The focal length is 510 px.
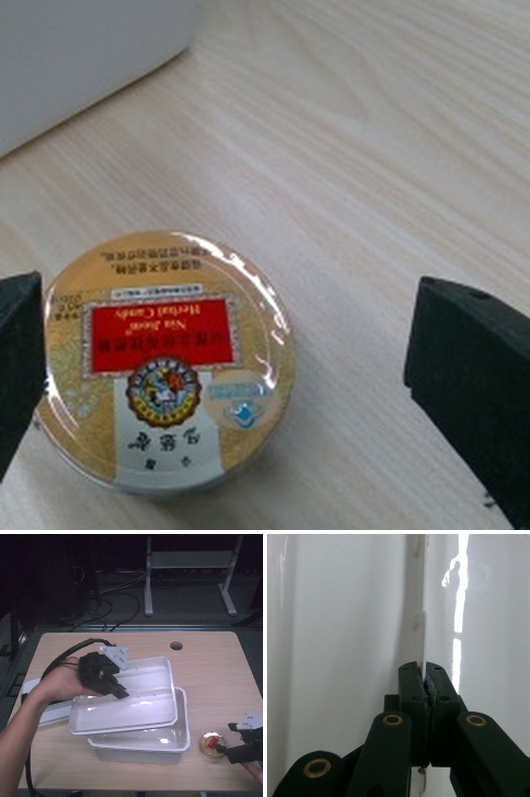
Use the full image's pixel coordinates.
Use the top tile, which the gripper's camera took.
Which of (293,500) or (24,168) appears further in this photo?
(24,168)

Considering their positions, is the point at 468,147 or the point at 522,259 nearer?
the point at 522,259

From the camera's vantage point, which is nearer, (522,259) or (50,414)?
(50,414)

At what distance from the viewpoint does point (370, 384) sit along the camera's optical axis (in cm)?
15.9

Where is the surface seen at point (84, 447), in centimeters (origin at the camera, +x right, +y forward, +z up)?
(-4.3, 11.6, -4.4)

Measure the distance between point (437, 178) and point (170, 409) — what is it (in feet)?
0.439

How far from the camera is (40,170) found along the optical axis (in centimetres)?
17.8

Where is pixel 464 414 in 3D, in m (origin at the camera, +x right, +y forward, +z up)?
(0.032, 0.090, -0.025)

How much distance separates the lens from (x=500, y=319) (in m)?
0.085

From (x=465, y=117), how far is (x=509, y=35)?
0.189 ft

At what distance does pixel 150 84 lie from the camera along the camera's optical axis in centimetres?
20.4

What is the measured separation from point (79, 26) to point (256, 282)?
10.4cm

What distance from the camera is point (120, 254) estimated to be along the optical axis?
14.3 cm

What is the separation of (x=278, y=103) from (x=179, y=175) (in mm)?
53

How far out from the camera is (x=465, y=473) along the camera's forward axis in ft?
0.497

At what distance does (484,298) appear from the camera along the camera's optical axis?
9.3 cm

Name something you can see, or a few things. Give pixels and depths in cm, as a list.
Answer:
- small round balm tin (165, 359): 12.9 cm

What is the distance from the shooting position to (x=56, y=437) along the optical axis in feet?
0.381
